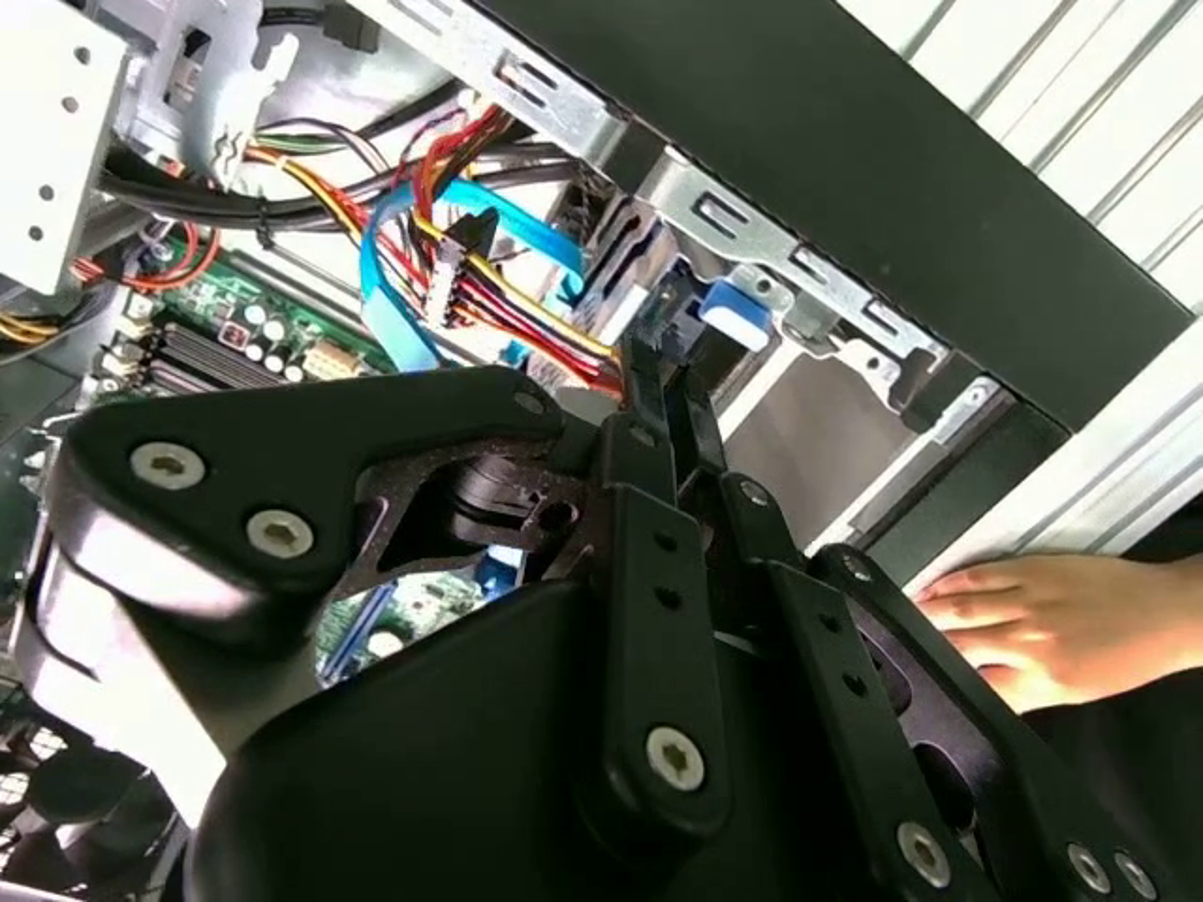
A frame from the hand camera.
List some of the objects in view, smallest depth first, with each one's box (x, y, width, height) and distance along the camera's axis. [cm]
blue flat cable: [359, 179, 224, 193], 14.4 cm
blue plastic latch: [699, 280, 74, 71], 17.2 cm
black cable: [100, 154, 479, 77], 22.0 cm
black cable: [477, 135, 96, 28], 23.6 cm
green motherboard: [86, 256, 397, 417], 31.4 cm

